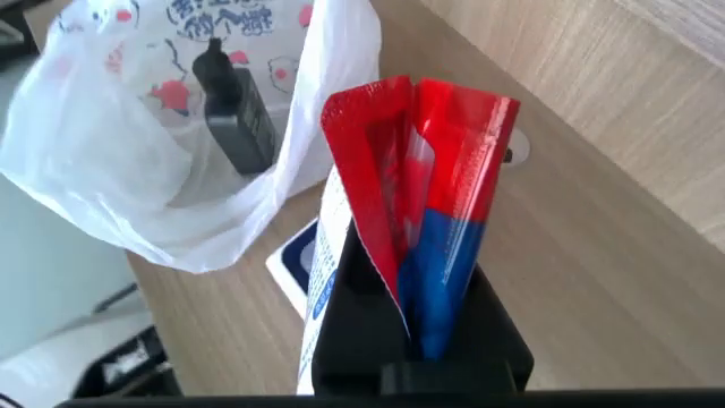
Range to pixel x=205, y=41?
39.3 cm.
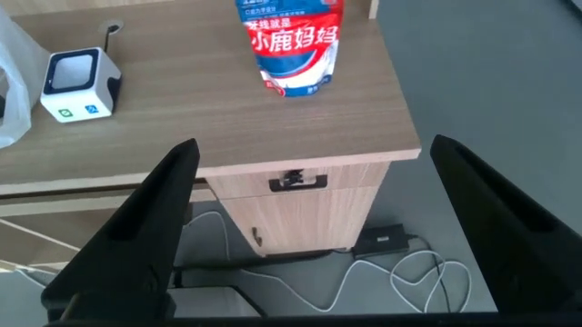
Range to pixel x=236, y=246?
111.5 cm.
